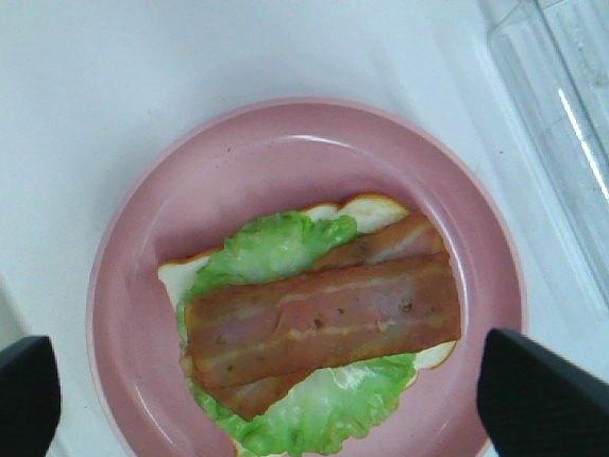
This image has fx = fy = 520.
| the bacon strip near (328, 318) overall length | 0.126 m |
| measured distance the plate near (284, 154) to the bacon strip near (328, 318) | 0.086 m |
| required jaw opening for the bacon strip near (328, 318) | 0.043 m |
